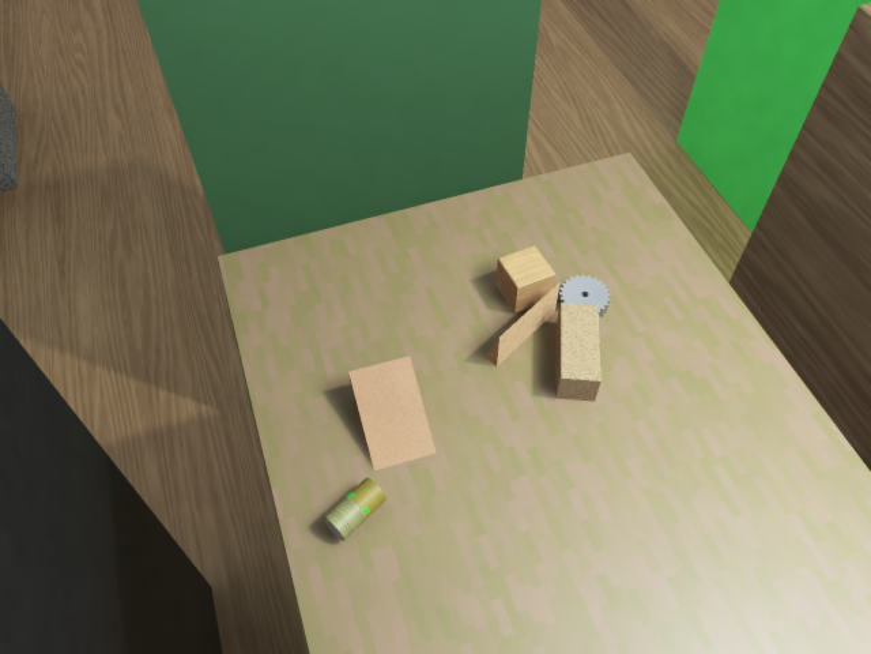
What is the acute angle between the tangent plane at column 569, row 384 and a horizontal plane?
around 88°
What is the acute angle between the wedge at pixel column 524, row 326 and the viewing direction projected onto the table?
around 44°
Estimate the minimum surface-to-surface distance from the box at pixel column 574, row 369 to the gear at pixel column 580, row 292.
around 0.006 m
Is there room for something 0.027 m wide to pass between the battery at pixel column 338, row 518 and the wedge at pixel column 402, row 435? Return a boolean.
false
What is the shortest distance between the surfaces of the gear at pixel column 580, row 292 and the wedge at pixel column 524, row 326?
around 0.008 m
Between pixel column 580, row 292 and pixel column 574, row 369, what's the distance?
around 0.115 m
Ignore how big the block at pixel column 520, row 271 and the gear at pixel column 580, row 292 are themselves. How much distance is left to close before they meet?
around 0.007 m
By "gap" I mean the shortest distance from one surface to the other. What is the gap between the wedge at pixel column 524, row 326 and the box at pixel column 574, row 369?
around 0.011 m
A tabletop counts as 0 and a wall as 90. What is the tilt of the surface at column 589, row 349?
around 0°
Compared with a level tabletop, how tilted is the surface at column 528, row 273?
around 0°
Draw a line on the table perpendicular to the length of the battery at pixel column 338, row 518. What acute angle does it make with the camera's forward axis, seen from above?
around 46°
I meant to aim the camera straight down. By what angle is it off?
around 37°
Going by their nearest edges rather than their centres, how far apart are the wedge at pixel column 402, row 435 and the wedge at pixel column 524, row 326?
around 0.076 m
